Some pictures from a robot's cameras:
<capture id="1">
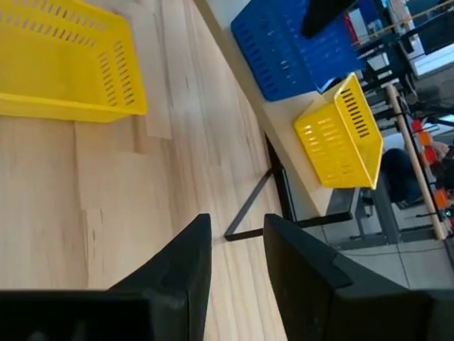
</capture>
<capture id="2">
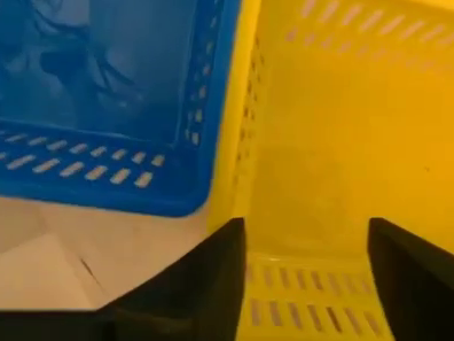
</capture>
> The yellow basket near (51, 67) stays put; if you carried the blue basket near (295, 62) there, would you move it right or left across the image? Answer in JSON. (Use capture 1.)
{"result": "left"}
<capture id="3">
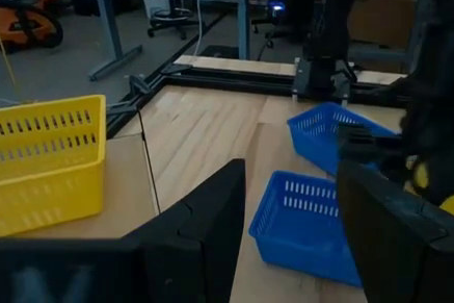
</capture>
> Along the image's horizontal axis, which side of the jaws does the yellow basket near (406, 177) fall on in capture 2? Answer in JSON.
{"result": "right"}
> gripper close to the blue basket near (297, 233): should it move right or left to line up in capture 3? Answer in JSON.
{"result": "right"}
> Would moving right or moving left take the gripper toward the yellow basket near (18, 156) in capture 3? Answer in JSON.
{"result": "left"}
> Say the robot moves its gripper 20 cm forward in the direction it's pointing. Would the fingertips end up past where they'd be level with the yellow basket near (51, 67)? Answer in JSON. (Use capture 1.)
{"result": false}
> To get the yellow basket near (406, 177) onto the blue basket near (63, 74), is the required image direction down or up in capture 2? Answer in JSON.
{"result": "up"}
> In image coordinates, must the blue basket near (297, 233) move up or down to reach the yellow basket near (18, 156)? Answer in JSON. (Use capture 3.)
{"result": "up"}
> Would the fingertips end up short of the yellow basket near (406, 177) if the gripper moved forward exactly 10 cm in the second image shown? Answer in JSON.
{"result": false}
